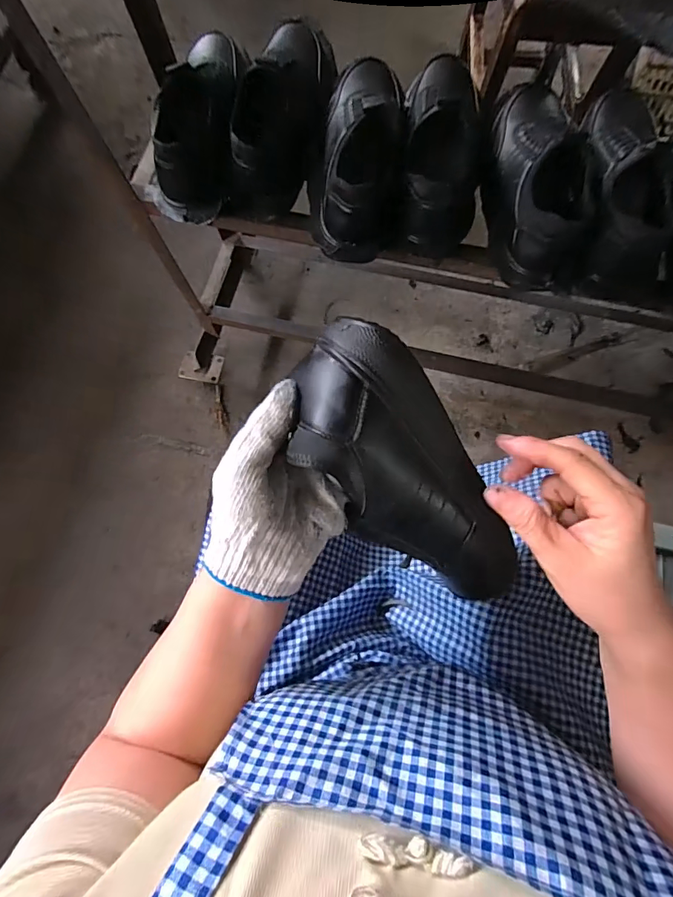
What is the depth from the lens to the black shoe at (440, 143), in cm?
52.7
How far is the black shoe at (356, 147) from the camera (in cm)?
52.4
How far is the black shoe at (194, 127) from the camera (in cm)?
54.2
